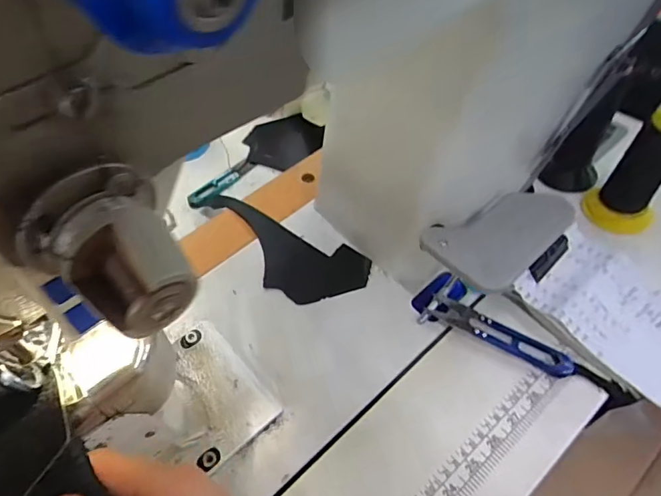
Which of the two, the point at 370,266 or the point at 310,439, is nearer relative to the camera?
the point at 310,439

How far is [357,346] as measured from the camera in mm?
431

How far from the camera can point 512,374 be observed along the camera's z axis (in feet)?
1.38

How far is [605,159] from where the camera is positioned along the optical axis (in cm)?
57.6

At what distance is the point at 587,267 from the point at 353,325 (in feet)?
0.73

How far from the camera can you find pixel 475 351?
428mm

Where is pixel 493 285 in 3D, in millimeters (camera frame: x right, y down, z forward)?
(114, 27, 357)

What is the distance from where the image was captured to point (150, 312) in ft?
0.28

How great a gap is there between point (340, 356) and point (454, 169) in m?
0.18

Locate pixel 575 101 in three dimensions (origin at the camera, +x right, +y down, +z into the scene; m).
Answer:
(0.176, -0.106, 0.372)

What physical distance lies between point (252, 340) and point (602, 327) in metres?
0.30

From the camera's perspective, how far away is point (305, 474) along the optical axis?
364 millimetres

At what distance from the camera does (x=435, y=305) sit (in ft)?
1.49

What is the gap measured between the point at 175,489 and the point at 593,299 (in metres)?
0.39

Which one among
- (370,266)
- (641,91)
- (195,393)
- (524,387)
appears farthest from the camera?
(641,91)

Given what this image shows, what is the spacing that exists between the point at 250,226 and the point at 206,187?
0.11 metres

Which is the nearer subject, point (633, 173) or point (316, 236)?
point (316, 236)

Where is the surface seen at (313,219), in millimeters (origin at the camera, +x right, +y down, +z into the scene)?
(-18, -28, 492)

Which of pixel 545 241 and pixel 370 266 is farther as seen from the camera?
pixel 370 266

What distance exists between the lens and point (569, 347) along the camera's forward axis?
0.44 metres

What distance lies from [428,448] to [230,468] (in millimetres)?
150

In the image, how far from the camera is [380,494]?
1.173ft

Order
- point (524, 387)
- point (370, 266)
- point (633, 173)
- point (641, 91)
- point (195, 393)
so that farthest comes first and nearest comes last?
point (641, 91) → point (633, 173) → point (370, 266) → point (524, 387) → point (195, 393)
